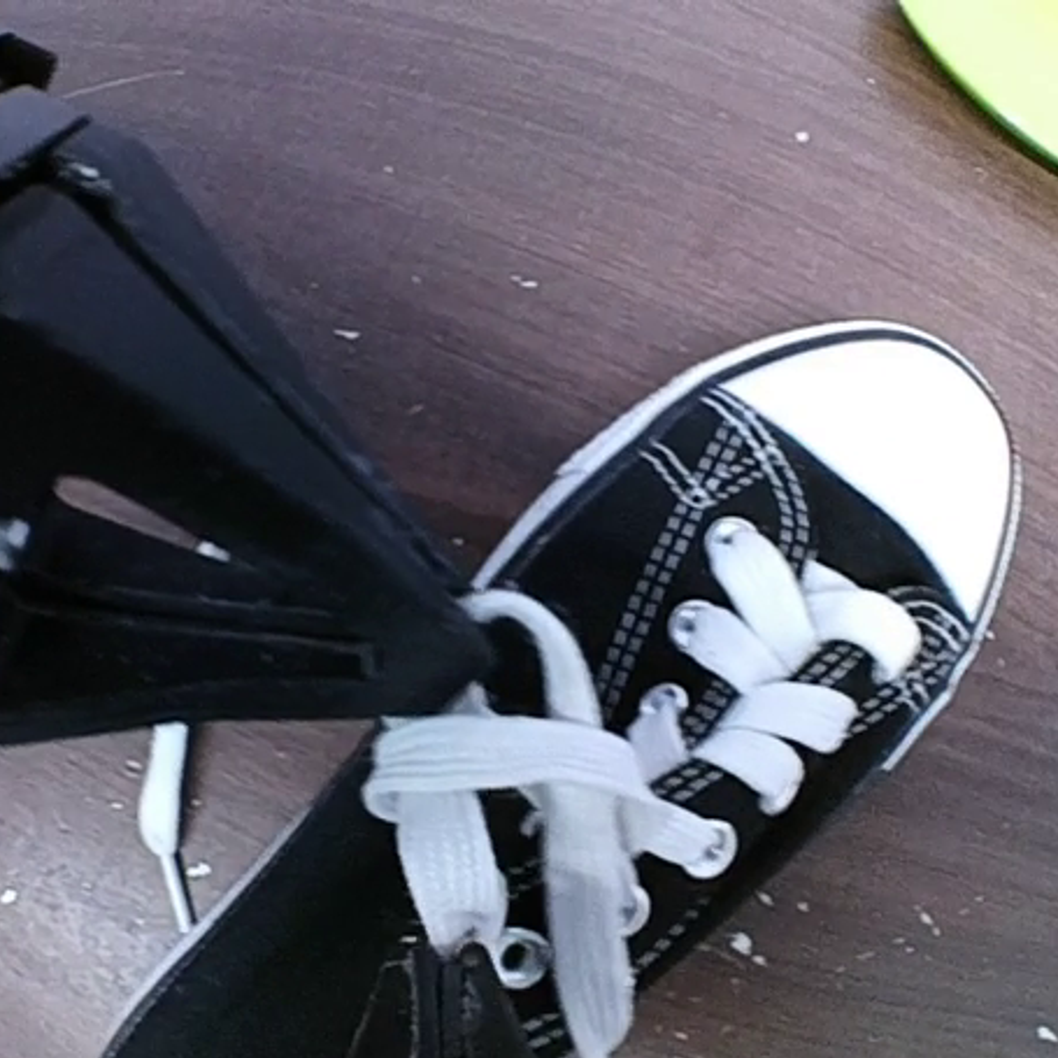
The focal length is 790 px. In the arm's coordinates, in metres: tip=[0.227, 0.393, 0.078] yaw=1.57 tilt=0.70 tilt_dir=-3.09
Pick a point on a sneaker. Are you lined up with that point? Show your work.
Sneaker: at (738, 603)
Spot straight below the gripper: (454, 901)
Gap right in the image ≈ 0.052 m
Gap up in the image ≈ 0.054 m
Image right, in the arm's axes = (cos(yaw), sin(yaw)) = (cos(1.57), sin(1.57)) = (0.001, 1.000)
Image up, in the arm's axes = (-sin(yaw), cos(yaw)) = (-1.000, 0.001)
Move = gap right × image right + gap up × image up = 0.052 × (0.001, 1.000) + 0.054 × (-1.000, 0.001) = (-0.054, 0.052) m
Target = tip + move = (0.227, 0.393) + (-0.054, 0.052) = (0.173, 0.445) m
Length of the move = √((-0.054)² + 0.052²) = 0.075 m
Lined up (within 0.02 m)? 0.075 ≥ 0.02, so no
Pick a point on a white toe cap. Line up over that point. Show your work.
White toe cap: at (889, 408)
Spot straight below the gripper: (454, 901)
Gap right in the image ≈ 0.092 m
Gap up in the image ≈ 0.092 m
Image right, in the arm's axes = (cos(yaw), sin(yaw)) = (cos(1.57), sin(1.57)) = (0.001, 1.000)
Image up, in the arm's axes = (-sin(yaw), cos(yaw)) = (-1.000, 0.001)
Move = gap right × image right + gap up × image up = 0.092 × (0.001, 1.000) + 0.092 × (-1.000, 0.001) = (-0.092, 0.092) m
Target = tip + move = (0.227, 0.393) + (-0.092, 0.092) = (0.135, 0.485) m
Length of the move = √((-0.092)² + 0.092²) = 0.130 m
Already lined up (within 0.02 m)? 0.130 ≥ 0.02, so no
